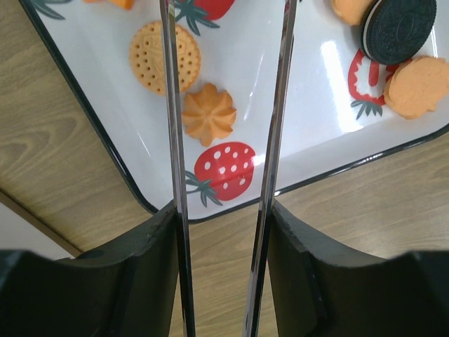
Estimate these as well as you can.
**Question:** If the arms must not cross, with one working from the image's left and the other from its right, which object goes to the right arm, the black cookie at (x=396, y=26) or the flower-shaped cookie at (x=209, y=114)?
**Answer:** the black cookie

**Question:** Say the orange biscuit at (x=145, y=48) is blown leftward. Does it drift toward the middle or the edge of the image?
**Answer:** the edge

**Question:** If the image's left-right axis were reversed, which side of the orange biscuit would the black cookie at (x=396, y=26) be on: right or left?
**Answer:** left

